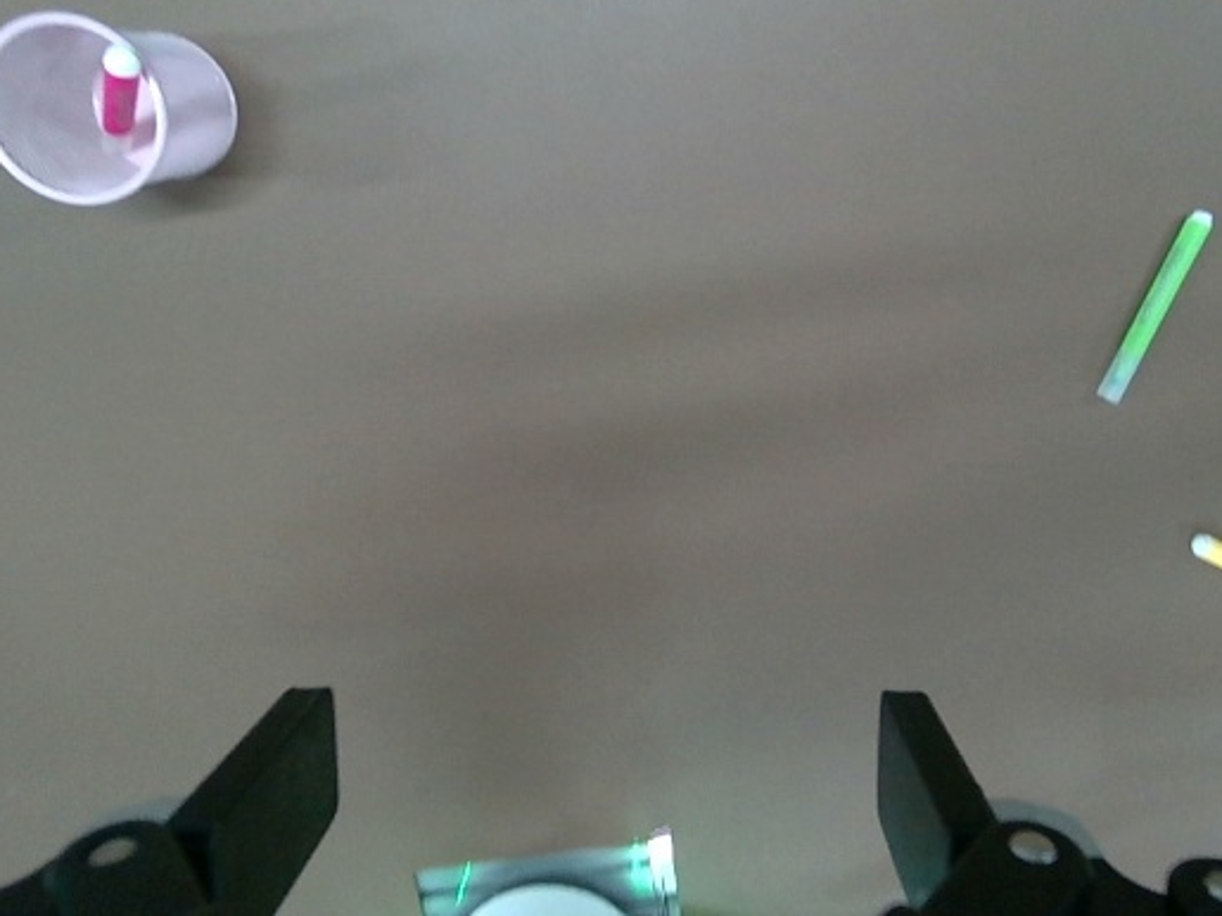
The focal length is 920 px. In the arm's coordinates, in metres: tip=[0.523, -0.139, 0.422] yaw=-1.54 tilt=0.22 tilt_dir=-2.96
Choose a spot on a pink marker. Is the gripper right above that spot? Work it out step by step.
Pink marker: at (122, 67)
Going straight down, the gripper lands at: (628, 250)
Error right in the image ~ -0.236 m
Error up in the image ~ 0.115 m
Image right, in the arm's axes = (cos(yaw), sin(yaw)) = (cos(-1.54), sin(-1.54)) = (0.031, -1.000)
Image up, in the arm's axes = (-sin(yaw), cos(yaw)) = (1.000, 0.031)
Move = error right * image right + error up * image up = -0.236 * (0.031, -1.000) + 0.115 * (1.000, 0.031) = (0.108, 0.240) m
Target = tip + move = (0.523, -0.139) + (0.108, 0.240) = (0.631, 0.101) m
Length of the move = sqrt(0.108**2 + 0.240**2) = 0.263 m
Lined up (within 0.02 m)? 0.263 >= 0.02, so no
